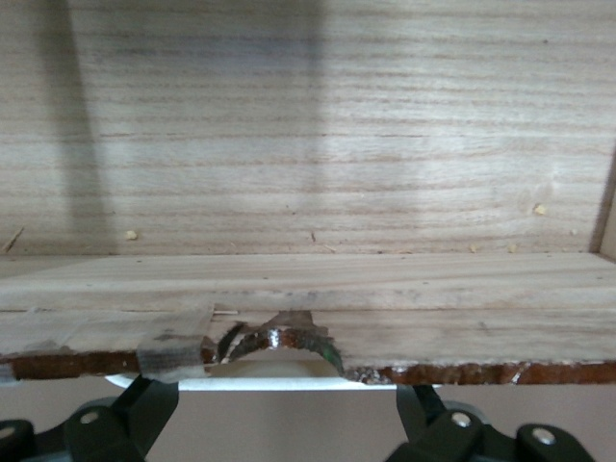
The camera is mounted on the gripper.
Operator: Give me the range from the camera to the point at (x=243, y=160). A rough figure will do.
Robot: 17 centimetres
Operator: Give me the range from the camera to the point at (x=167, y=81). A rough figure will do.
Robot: 16 centimetres
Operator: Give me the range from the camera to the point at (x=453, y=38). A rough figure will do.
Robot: 15 centimetres
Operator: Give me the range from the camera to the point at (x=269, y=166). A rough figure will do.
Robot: 17 centimetres
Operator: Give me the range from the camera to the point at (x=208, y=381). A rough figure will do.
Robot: 18 centimetres
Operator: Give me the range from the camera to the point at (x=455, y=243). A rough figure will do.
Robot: 18 centimetres
